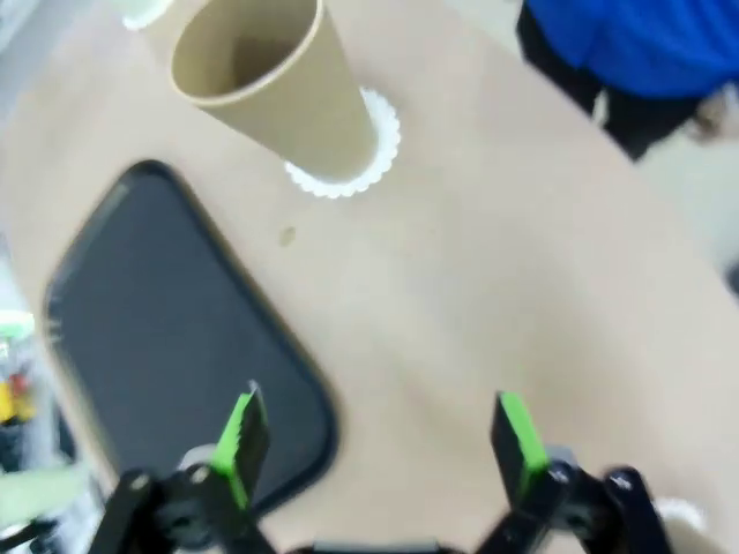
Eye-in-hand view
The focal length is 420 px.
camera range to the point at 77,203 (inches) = 15.5
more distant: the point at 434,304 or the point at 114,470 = point at 114,470
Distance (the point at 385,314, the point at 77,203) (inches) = 15.1
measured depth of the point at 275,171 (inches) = 13.0
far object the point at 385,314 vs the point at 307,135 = point at 385,314
